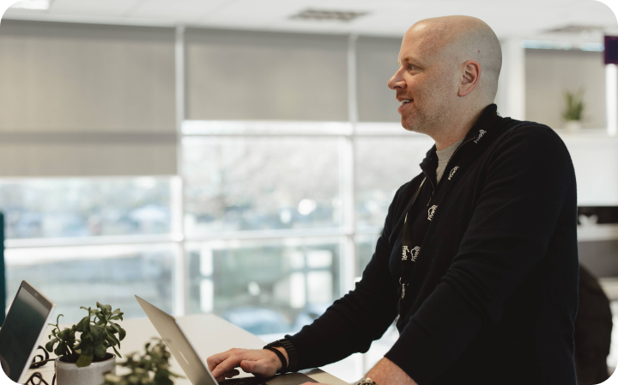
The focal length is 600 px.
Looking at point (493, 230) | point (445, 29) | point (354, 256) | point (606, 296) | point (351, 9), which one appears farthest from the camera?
point (354, 256)

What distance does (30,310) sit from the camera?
138cm

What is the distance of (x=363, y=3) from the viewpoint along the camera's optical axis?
14.8ft

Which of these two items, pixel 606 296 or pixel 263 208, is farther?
pixel 263 208

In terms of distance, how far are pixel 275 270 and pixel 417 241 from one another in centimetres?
405

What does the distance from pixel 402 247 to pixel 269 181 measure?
155 inches

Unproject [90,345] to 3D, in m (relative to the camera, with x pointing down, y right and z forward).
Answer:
(0.33, -0.46, 1.27)

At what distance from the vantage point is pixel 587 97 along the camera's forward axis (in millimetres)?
6211

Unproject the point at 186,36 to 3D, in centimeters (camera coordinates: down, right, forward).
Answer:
(-133, -104, 509)

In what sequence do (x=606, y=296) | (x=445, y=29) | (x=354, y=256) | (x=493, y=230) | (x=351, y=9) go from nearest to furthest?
(x=493, y=230)
(x=445, y=29)
(x=606, y=296)
(x=351, y=9)
(x=354, y=256)

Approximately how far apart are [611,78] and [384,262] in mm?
5571

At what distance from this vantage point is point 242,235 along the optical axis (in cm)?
538

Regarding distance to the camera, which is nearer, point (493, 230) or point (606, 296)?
point (493, 230)

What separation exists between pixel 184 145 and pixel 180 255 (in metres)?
0.95

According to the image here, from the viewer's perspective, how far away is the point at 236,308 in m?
5.42

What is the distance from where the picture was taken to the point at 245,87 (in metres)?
5.25

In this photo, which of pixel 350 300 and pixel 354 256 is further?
pixel 354 256

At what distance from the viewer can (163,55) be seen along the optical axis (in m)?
5.05

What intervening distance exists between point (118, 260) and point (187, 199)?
0.77 m

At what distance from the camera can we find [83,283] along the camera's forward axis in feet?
16.4

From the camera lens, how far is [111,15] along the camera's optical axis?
4.68 m

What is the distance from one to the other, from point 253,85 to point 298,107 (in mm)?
451

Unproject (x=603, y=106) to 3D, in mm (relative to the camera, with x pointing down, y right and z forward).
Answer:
(-898, 3101, 6273)
